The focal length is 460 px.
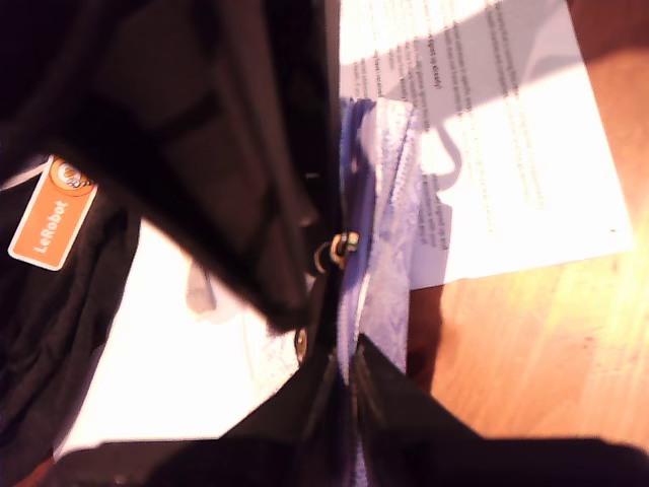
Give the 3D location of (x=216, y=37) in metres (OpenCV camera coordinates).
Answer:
(-0.021, -0.039, 0.084)

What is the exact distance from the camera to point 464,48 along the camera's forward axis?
8.94 inches

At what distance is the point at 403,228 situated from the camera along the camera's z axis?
5.62 inches

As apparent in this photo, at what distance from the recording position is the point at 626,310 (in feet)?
0.55

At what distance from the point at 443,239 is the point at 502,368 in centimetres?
6.0

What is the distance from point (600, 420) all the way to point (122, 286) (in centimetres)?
27.3

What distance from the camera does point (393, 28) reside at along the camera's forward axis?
0.824 feet

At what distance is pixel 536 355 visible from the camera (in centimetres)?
17.8

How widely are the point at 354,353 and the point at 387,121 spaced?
7.4 cm

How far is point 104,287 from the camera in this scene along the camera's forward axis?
0.29 metres

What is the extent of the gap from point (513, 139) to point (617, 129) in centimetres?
3.9

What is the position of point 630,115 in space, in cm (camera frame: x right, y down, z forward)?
(11.9, -5.3, 18.3)

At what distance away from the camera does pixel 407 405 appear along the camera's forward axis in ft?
0.29

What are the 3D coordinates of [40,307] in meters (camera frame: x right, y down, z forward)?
(-0.199, 0.040, 0.315)

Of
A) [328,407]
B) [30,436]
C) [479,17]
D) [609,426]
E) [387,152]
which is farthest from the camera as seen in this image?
[30,436]

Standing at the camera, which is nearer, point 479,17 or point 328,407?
point 328,407

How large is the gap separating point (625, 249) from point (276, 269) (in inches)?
5.49

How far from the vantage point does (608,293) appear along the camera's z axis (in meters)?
0.17

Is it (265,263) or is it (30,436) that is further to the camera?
(30,436)

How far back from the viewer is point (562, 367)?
0.568ft

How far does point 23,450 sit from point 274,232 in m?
0.29

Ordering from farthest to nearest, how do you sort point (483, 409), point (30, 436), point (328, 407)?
point (30, 436)
point (483, 409)
point (328, 407)

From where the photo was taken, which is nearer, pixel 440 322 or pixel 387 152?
pixel 387 152
